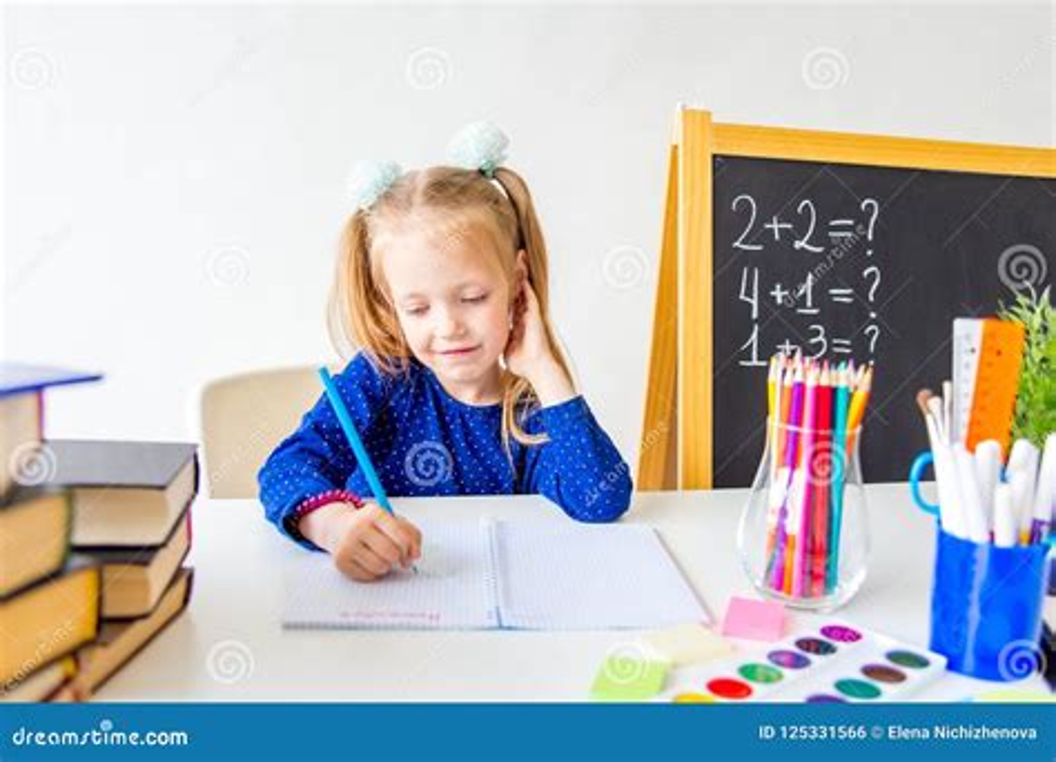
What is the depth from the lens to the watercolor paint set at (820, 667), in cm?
61.5
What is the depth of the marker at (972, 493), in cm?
62.7
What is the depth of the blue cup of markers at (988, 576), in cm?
62.0
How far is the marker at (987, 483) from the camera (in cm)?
64.4
